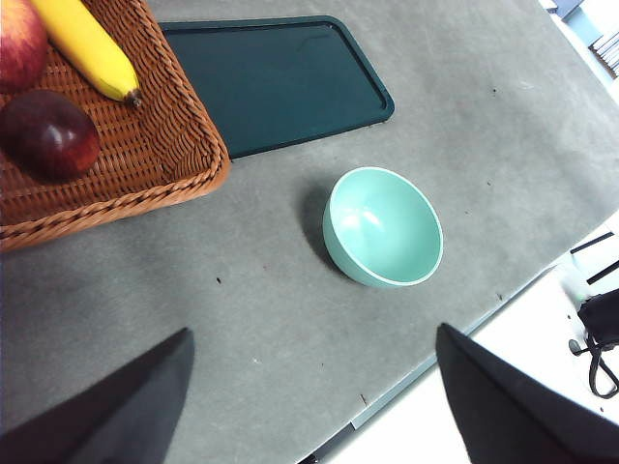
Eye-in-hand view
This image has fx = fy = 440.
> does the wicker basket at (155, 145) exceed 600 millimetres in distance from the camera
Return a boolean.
false
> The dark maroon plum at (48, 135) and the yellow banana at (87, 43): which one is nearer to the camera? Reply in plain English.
Of the dark maroon plum at (48, 135) and the yellow banana at (87, 43), nearest the camera position is the dark maroon plum.
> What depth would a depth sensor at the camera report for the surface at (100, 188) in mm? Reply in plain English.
From the lens, the surface at (100, 188) is about 346 millimetres away.
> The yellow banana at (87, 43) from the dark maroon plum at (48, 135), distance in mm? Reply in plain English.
The vector from the yellow banana at (87, 43) to the dark maroon plum at (48, 135) has a length of 105 millimetres.
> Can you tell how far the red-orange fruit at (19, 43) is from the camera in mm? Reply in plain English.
Measured from the camera, the red-orange fruit at (19, 43) is 305 millimetres away.
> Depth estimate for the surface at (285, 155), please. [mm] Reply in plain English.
The camera is separated from the surface at (285, 155) by 456 millimetres.
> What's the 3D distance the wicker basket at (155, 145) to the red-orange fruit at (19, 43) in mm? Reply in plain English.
distance from the wicker basket at (155, 145) to the red-orange fruit at (19, 43) is roughly 115 millimetres
